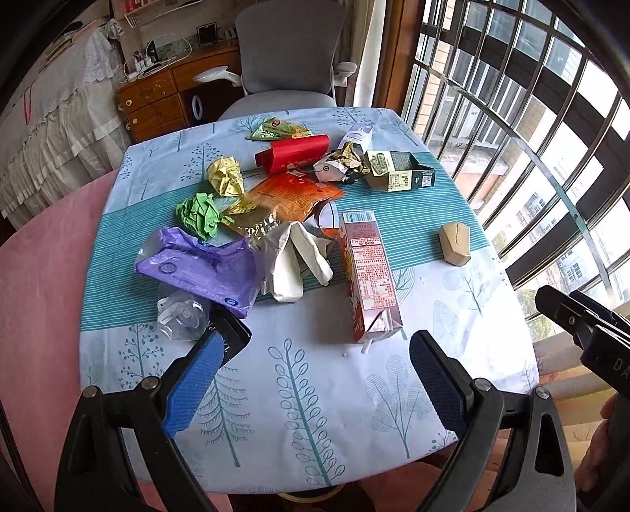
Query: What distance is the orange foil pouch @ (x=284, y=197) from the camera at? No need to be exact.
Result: That's 30 centimeters.
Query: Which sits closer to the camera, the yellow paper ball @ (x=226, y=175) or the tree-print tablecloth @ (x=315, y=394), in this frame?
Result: The tree-print tablecloth is closest.
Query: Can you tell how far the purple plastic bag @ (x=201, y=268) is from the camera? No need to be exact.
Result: About 24 centimeters.
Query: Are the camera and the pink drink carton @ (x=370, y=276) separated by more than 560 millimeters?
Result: No
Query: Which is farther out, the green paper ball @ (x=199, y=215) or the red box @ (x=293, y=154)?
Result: The red box is more distant.
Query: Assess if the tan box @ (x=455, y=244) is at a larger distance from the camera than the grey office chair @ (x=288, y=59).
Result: No
